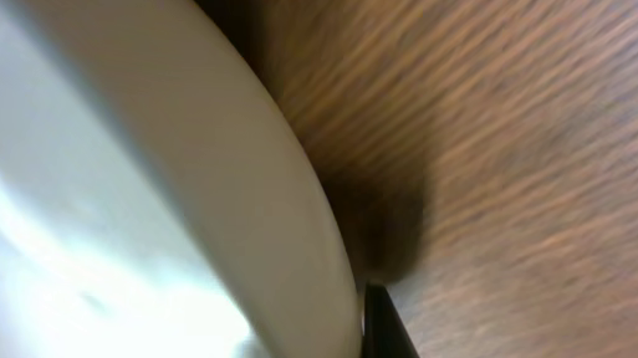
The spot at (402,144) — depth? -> 0.082 m.
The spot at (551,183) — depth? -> 0.074 m.
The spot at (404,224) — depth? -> 0.092 m.
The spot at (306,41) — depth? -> 0.078 m.
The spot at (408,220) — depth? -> 0.091 m.
